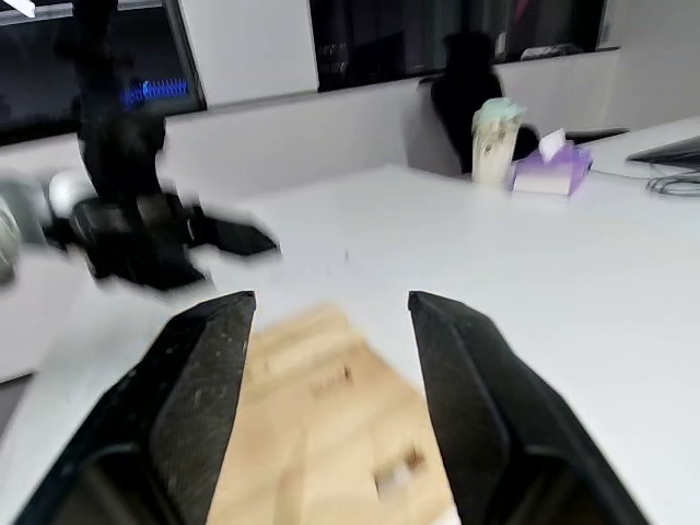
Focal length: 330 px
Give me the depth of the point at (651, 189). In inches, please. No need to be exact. 23in
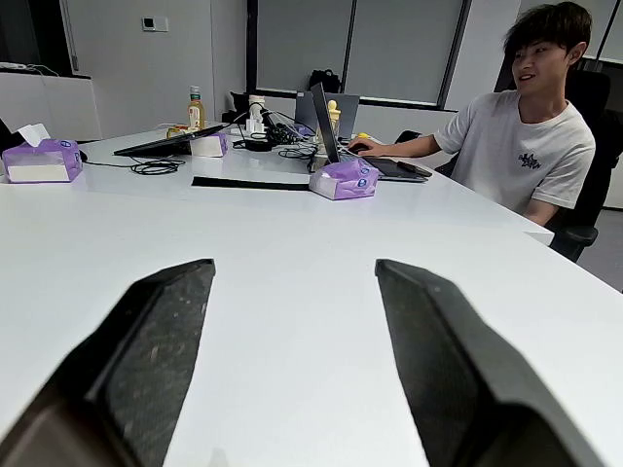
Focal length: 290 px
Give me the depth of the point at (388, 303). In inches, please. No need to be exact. 3in
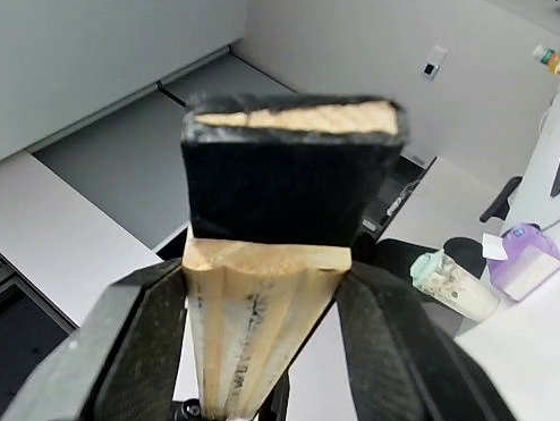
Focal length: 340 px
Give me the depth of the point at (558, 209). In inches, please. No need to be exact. 28in
